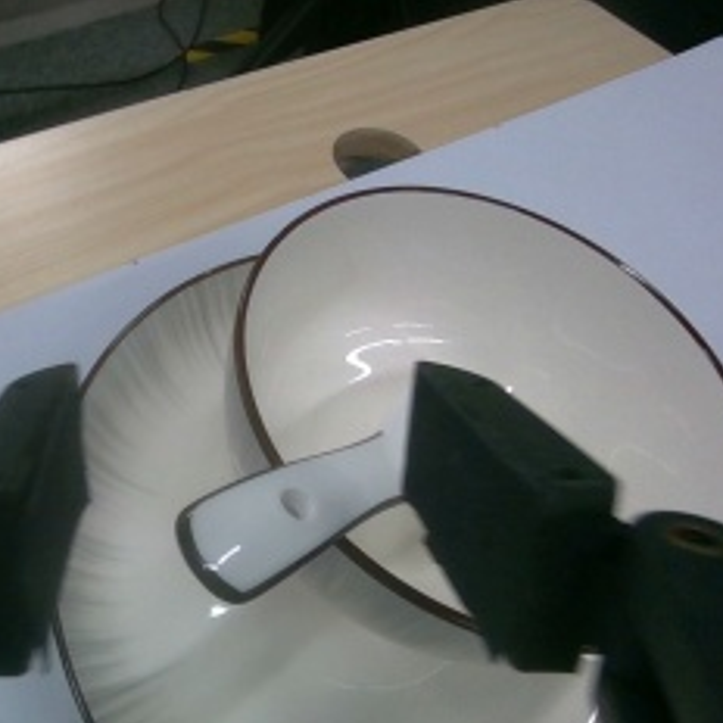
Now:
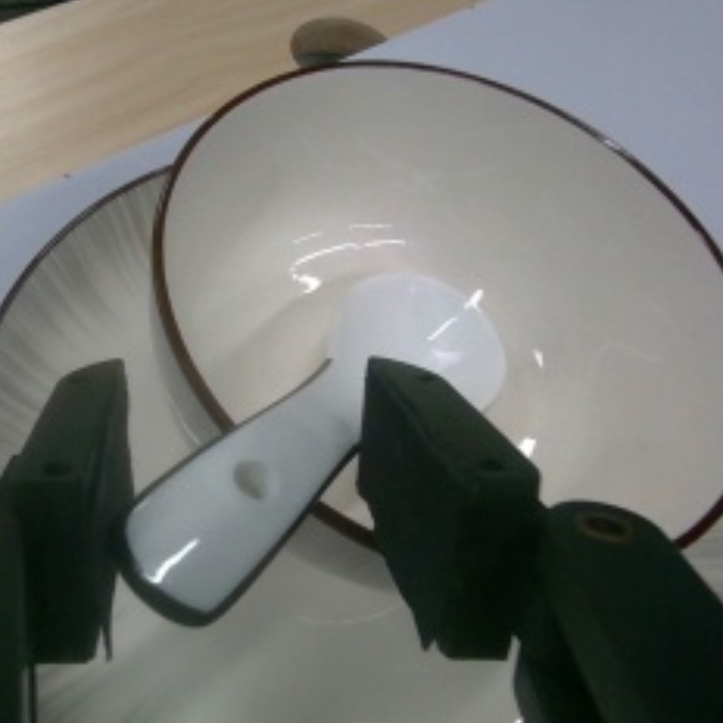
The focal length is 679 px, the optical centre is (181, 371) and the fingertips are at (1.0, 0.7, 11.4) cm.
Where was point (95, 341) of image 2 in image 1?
[163, 414]
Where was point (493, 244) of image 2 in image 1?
[526, 349]
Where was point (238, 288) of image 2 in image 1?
[302, 367]
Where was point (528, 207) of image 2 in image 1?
[556, 319]
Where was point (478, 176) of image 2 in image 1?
[514, 289]
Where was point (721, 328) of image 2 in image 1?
out of view
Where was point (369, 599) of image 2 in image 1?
[410, 660]
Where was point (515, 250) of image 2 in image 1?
[545, 355]
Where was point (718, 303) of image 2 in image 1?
[722, 413]
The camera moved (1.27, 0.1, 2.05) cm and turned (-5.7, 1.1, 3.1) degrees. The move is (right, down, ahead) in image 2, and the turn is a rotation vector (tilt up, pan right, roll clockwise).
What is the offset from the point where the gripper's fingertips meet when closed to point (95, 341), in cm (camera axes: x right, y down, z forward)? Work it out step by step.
Same point in image 1: (163, 414)
Lens distortion: small
Without the rotation = (163, 414) rotated by (5.7, -1.1, -3.1) degrees = (151, 348)
Parallax in x = 151 - 95 = 56 px
Pixels from centre = 151 - 181 = -30 px
Depth = (focal length · move right - pixels from centre · move ahead) / parallax = (679 · 1.27 - (-30) · 2.05) / 56 = (862.33 - (-61.5)) / 56 = 923.83 / 56 = 16.5 cm
Right of the camera = (x - centre x) · depth / focal length = (95 - 181) · 16.5 / 679 = -2.1 cm
Down from the camera = (y - centre y) · depth / focal length = (341 - 371) · 16.5 / 679 = -0.7 cm
Offset = (right, down, depth) - fingertips = (-2.1, -0.7, 16.5) - (1.0, 0.7, 11.4) = (-3.1, -1.4, 5.1) cm
Would closing now pinch that exact spot? no
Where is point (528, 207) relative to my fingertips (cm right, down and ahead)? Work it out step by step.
Same point in image 1: (556, 319)
Lens distortion: small, but the point shifts too little to triangulate reliably
Depth ≈ 15.8 cm
Right of the camera = (x - centre x) · depth / focal length = (528 - 181) · 15.8 / 679 = 8.1 cm
Down from the camera = (y - centre y) · depth / focal length = (207 - 371) · 15.8 / 679 = -3.8 cm
Offset = (right, down, depth) - fingertips = (8.1, -3.8, 15.8) - (1.0, 0.7, 11.4) = (7.1, -4.5, 4.4) cm
Would closing now pinch that exact spot? no
